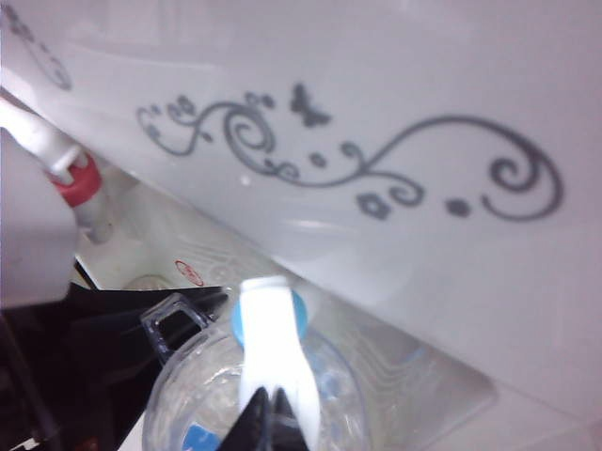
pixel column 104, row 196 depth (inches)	7.0
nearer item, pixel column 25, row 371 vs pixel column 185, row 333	pixel column 25, row 371
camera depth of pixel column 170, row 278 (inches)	12.6
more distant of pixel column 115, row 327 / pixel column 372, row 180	pixel column 115, row 327
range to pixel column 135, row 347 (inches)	6.6
